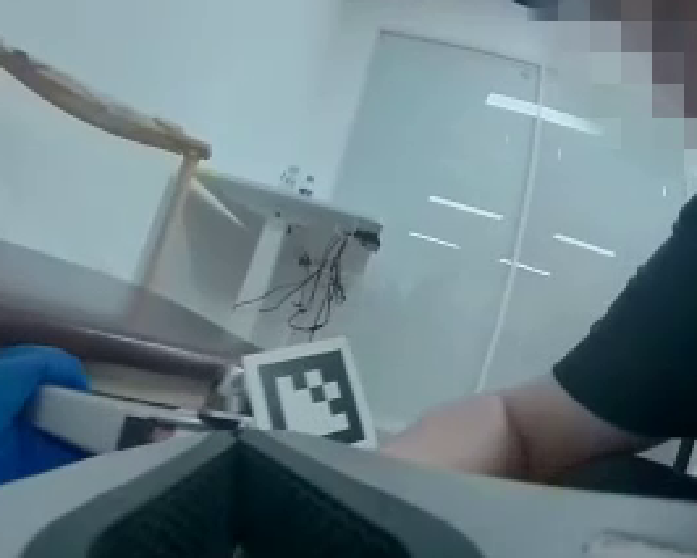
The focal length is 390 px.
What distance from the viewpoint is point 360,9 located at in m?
2.451

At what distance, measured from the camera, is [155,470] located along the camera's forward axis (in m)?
0.080

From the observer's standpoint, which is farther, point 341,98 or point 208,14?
point 341,98

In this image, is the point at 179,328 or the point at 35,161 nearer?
the point at 179,328

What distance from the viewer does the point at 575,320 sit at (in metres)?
2.244

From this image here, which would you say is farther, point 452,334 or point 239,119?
point 452,334

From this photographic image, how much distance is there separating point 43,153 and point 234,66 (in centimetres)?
84.1

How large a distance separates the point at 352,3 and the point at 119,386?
117.50 inches

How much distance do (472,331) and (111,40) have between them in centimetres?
211.4

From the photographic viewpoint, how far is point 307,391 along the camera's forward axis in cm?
20.9

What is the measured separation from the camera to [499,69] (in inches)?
94.57

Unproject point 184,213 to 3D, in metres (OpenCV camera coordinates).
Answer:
(-0.526, -0.214, 1.196)

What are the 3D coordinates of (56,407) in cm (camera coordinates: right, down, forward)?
(-14.3, 7.1, 16.0)

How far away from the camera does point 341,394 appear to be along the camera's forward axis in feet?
0.721

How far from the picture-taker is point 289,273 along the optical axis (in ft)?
5.010

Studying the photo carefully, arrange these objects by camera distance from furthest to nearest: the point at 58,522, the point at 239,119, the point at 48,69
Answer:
the point at 239,119
the point at 48,69
the point at 58,522

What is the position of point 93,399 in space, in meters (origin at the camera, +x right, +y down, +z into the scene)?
(-0.125, 0.065, 0.168)

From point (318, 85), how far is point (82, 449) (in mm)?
2520

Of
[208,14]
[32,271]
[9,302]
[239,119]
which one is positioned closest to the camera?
[9,302]

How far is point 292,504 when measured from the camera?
87 millimetres

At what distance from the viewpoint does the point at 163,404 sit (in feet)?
0.955

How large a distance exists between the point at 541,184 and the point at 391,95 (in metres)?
1.030

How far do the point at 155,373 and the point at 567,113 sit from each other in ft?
9.285
